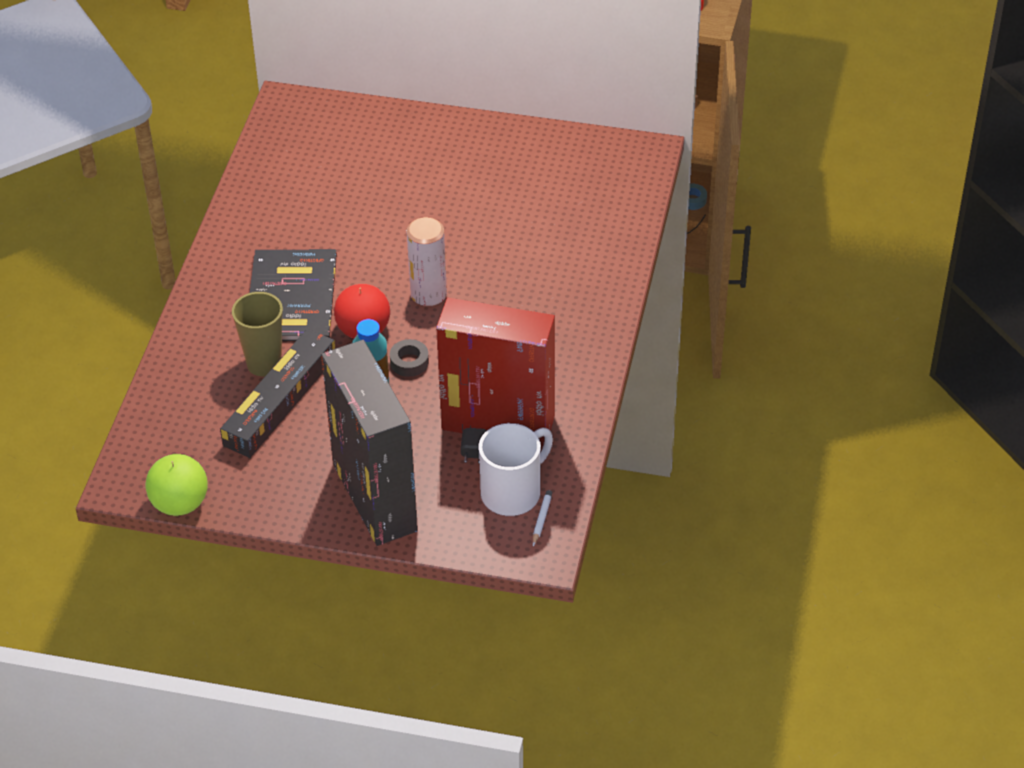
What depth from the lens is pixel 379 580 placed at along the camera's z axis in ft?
13.224

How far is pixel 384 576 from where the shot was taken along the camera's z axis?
4037 millimetres

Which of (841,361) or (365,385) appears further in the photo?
(841,361)

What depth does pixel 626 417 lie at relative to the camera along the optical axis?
408.9cm

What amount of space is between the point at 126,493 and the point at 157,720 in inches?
18.72

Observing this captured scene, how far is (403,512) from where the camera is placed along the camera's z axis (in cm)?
301.0

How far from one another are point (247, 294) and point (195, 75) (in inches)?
73.51

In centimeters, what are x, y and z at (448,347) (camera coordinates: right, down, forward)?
(-8.4, -4.8, 304.5)

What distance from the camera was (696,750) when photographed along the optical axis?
3.786 metres

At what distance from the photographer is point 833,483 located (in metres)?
4.169

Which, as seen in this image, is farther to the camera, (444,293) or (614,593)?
(614,593)

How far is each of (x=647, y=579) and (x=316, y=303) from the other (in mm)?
987

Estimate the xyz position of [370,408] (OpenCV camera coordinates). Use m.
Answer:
(-0.179, 0.031, 2.905)

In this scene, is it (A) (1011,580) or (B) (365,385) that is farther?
(A) (1011,580)

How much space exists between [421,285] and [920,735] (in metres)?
1.193

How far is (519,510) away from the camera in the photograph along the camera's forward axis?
3.065 m

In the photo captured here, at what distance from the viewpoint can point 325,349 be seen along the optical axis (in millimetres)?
3228

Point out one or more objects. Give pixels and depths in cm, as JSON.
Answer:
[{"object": "can", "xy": [427, 261], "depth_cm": 326.2}, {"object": "mug", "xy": [512, 467], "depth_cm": 311.4}]
